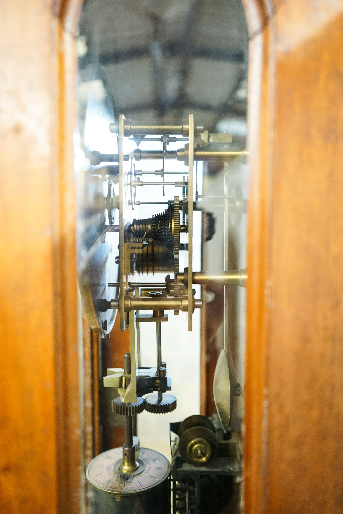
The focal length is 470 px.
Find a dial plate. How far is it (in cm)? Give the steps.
Pixel: (138, 482)
Opposite edges: (86, 473), (169, 468)
Size in pixels = √((169 - 86)² + (473 - 468)²) = 83 px
Physical size ≈ 10.0 cm
Depth = focal length × physical size / size in pixels = 470 × 10.0 / 83 = 56.6 cm
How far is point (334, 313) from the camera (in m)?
0.302
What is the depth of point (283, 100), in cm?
29.0
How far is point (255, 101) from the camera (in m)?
0.294
